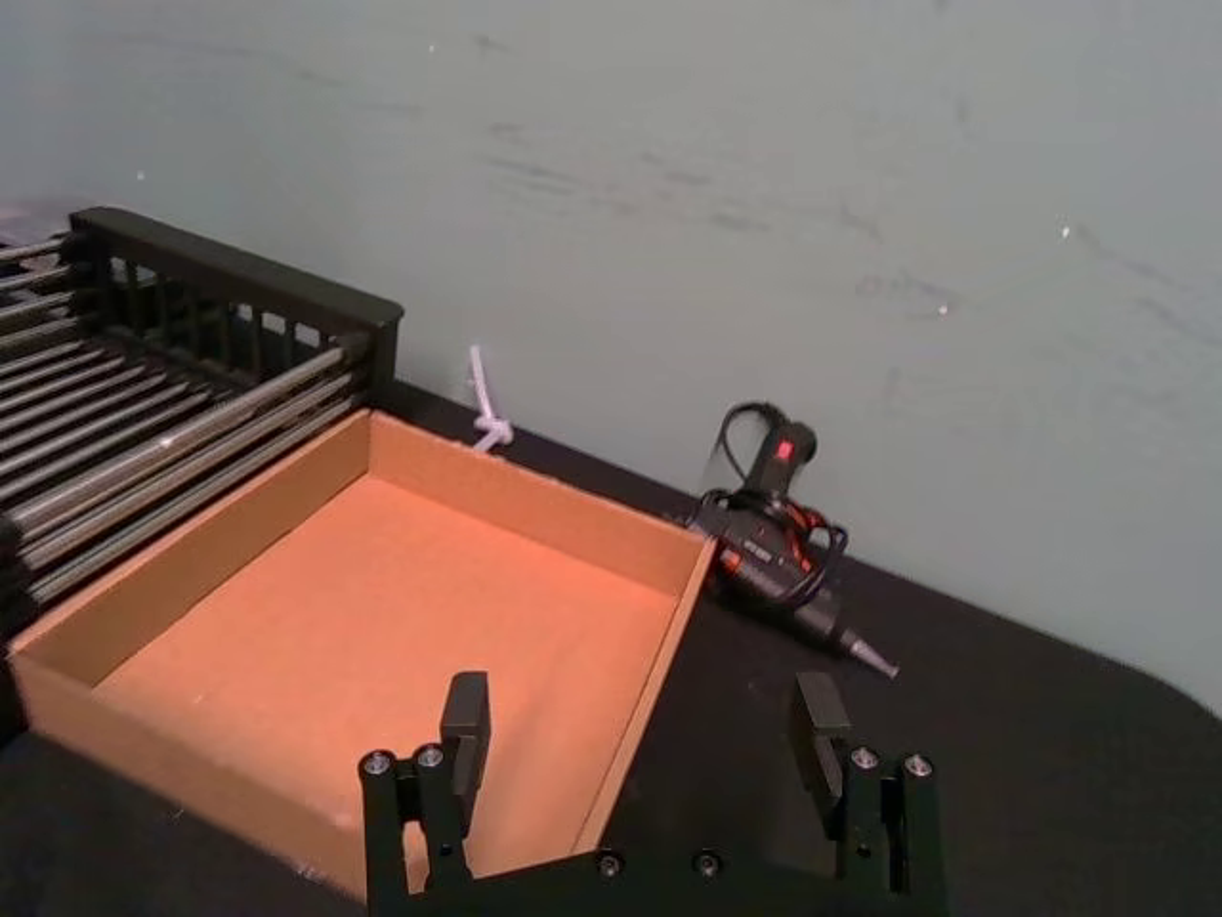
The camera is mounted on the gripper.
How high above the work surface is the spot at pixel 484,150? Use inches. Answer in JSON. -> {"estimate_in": 6.4}
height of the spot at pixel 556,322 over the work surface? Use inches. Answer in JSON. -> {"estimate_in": 3.0}
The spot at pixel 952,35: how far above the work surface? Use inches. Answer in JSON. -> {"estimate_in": 10.6}
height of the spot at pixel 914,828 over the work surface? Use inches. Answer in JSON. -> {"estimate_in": 5.7}
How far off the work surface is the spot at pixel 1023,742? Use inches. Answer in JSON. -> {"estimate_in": 0.0}
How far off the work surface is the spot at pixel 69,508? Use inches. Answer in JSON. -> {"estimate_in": 2.8}
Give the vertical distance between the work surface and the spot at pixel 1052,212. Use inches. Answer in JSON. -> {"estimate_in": 8.2}
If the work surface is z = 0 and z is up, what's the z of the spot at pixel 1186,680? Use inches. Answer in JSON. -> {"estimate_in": 0.0}
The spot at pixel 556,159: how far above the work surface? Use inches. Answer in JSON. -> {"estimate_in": 6.6}
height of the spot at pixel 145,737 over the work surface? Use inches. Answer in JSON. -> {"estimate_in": 1.1}
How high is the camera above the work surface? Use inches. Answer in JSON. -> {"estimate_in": 9.9}
